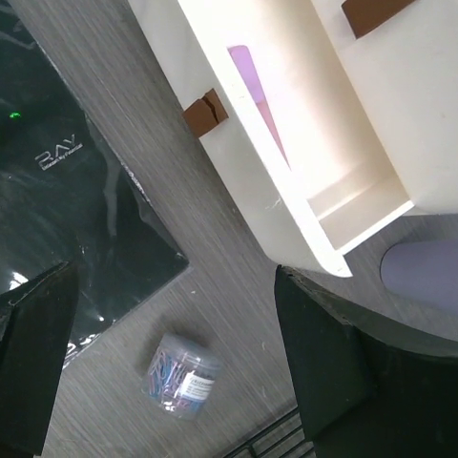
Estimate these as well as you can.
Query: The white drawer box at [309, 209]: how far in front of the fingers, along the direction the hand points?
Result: About 7.5 centimetres.
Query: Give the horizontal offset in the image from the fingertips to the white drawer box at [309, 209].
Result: 8.1 centimetres to the right.
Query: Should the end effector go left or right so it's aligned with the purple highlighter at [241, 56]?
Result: Right.
